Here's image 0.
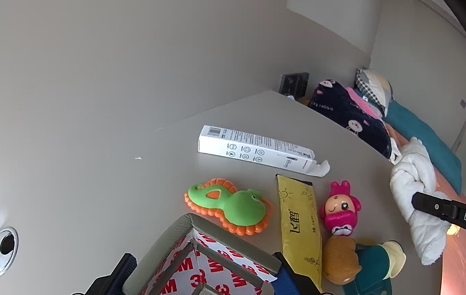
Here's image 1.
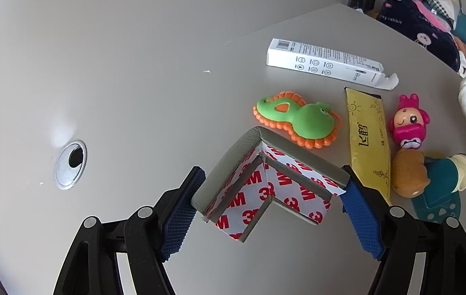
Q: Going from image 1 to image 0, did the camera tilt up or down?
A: up
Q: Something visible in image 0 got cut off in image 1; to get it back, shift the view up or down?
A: up
